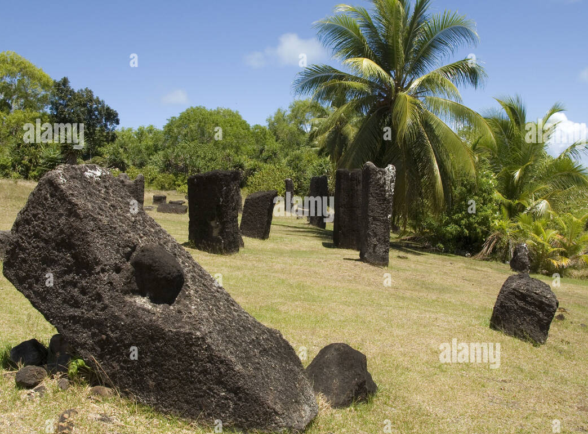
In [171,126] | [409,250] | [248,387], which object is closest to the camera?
[248,387]

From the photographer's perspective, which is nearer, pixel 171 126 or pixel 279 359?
pixel 279 359

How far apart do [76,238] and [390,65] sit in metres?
19.0

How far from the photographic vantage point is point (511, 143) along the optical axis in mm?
23210

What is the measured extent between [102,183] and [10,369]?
1.83m

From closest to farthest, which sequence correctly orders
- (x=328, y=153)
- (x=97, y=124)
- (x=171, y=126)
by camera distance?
(x=328, y=153)
(x=97, y=124)
(x=171, y=126)

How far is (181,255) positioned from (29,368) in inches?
59.2

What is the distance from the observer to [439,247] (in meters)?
21.1

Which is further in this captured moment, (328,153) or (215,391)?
(328,153)

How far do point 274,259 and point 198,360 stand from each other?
875 cm

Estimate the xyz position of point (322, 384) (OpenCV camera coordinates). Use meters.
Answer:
(0.27, 1.58, 5.04)

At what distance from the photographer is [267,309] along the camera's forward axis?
799cm

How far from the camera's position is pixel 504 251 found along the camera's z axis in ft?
61.9

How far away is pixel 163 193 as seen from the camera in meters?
31.0

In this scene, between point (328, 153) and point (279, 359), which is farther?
point (328, 153)

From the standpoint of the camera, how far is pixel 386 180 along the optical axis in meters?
13.6

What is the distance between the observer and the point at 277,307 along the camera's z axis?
26.9 ft

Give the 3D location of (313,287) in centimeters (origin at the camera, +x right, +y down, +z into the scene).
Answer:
(37, 132, 1000)

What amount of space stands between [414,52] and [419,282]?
1215cm

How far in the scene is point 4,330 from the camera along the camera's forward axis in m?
5.87

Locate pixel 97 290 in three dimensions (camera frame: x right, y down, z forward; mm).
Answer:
(-1511, 568, 4161)

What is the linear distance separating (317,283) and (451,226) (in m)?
11.4

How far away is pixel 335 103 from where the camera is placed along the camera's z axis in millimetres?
23384
